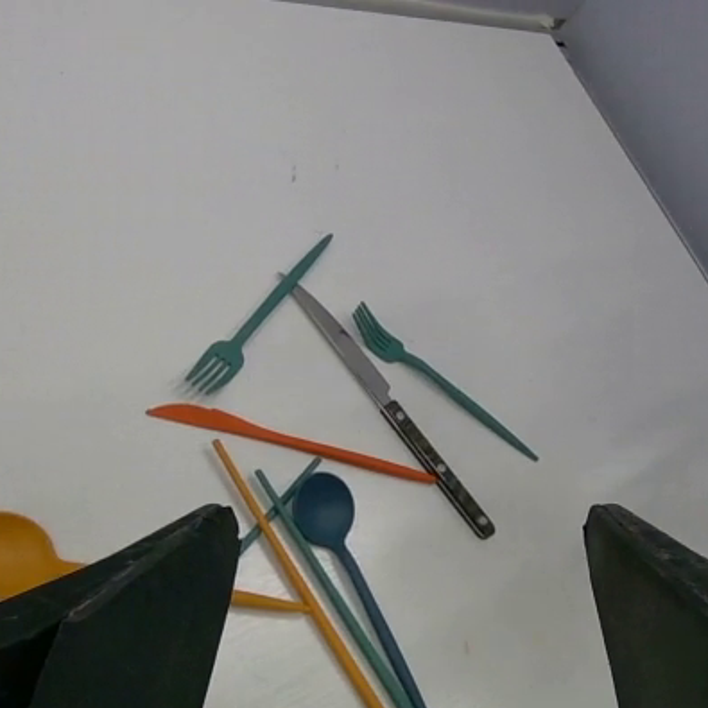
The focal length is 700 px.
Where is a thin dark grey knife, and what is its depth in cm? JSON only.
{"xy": [357, 362], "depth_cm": 49.0}
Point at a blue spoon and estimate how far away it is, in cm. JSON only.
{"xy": [321, 506], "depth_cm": 42.0}
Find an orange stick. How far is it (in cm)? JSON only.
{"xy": [307, 595], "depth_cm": 39.8}
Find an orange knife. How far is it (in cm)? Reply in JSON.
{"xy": [187, 413], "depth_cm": 41.3}
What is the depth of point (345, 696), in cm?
39.0
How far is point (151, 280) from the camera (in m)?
0.44
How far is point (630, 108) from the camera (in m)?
0.86
